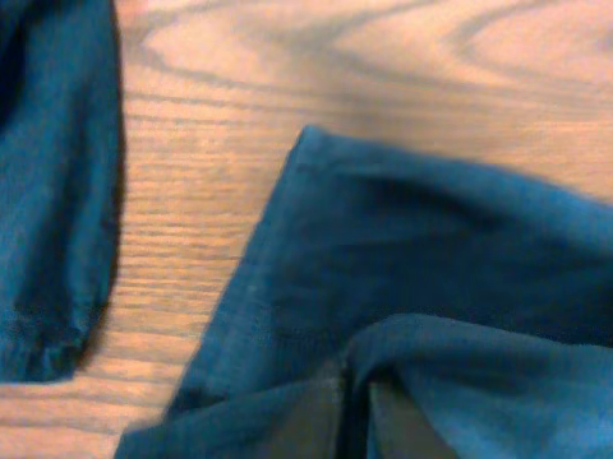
How far to go forward till I'm level with the cloth located at (x=30, y=58)?
approximately 15.1 centimetres
In order to align with the cloth located at (x=30, y=58), should the arm translate left or right?
left
